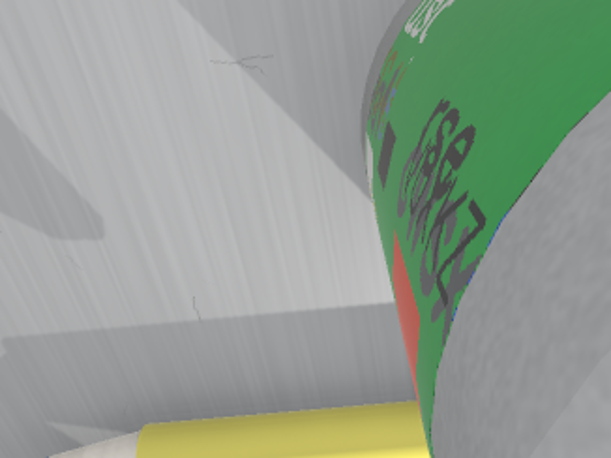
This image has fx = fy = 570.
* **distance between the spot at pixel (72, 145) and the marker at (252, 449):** 8 cm
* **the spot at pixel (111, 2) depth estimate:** 11 cm
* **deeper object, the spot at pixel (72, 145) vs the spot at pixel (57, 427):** the spot at pixel (57, 427)
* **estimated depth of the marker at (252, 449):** 13 cm
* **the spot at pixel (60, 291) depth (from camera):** 13 cm
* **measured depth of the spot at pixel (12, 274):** 13 cm
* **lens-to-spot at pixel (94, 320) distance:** 13 cm
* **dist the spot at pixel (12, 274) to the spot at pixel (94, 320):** 2 cm
